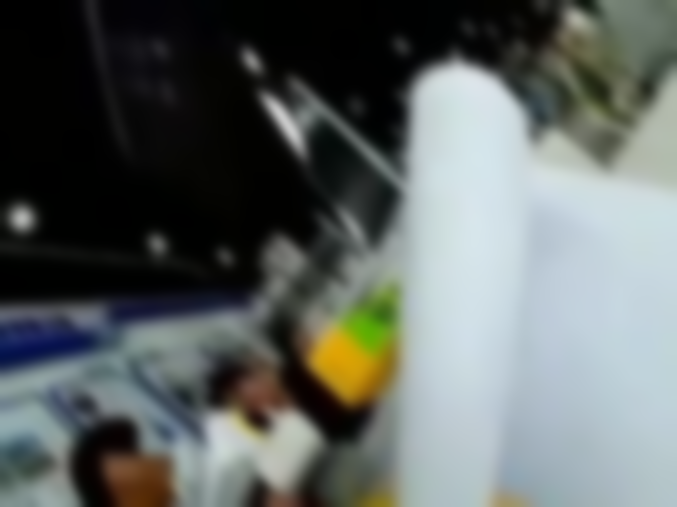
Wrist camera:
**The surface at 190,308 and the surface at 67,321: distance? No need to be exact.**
That's roughly 177 cm.

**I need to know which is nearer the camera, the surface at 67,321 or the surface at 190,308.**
The surface at 67,321 is closer to the camera.

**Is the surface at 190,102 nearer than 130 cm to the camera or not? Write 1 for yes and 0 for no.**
1

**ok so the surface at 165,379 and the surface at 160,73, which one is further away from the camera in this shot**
The surface at 165,379 is further away.

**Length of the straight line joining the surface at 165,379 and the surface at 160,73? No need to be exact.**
The distance is about 237 cm.

